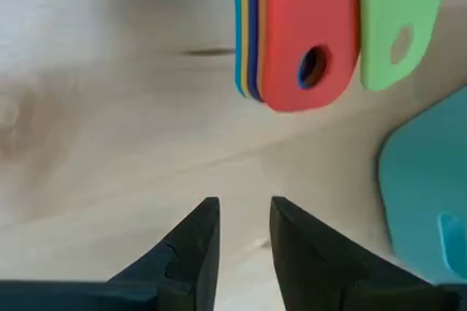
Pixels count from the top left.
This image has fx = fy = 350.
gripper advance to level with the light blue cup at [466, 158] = 1.3 in
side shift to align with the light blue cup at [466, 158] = 3.7 in right
